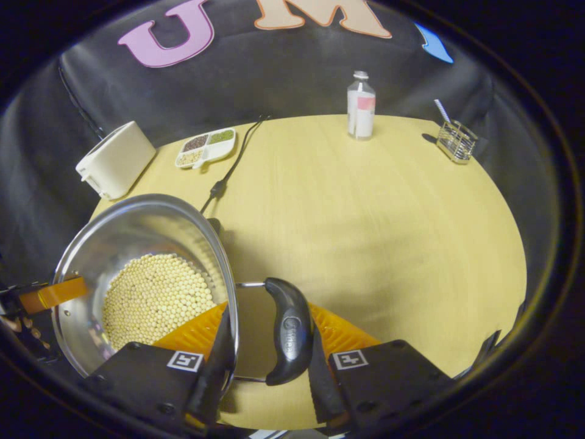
Tell me which of the surface at x=193, y=158 and the surface at x=155, y=222 is more distant from the lens. -> surface at x=193, y=158
Taking 200 millimeters as the threshold, is the surface at x=109, y=195 beyond it from the camera? -> Yes
For this image, determine the depth of the surface at x=184, y=338. In mm, please. No need to be exact. -> 75
Depth estimate for the surface at x=366, y=232, please. In mm, please. No need to be exact. -> 277
